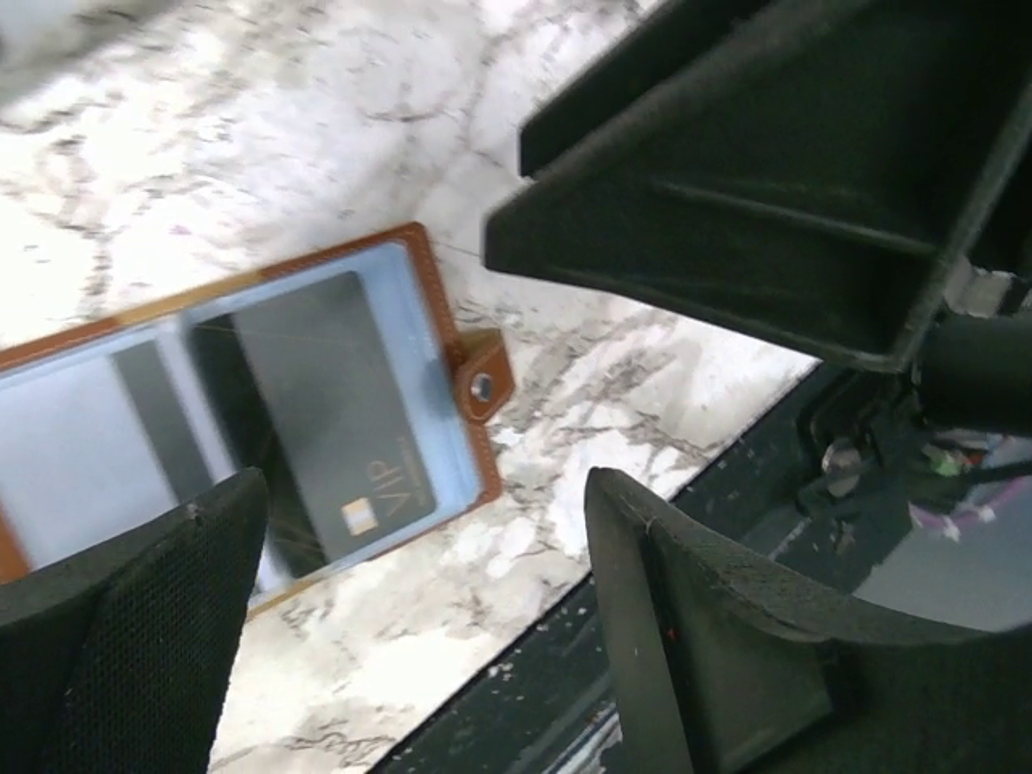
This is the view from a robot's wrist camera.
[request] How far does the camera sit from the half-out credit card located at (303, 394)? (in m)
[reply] 0.22 m.
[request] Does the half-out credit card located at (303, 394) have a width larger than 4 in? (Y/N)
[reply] N.
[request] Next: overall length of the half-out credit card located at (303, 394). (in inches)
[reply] 3 in.
